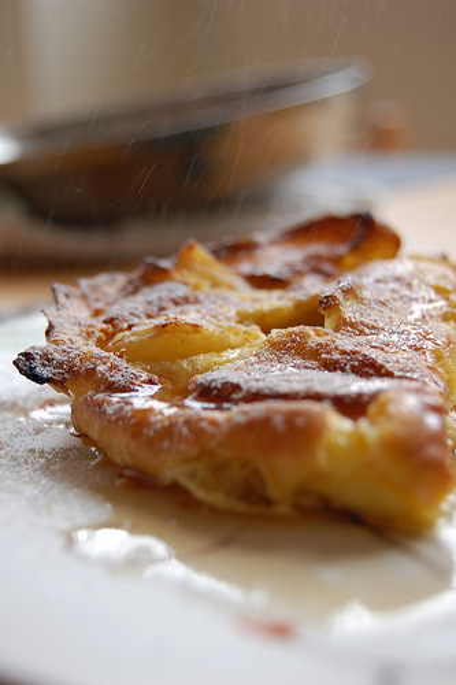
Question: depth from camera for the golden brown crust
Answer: 31.5 cm.

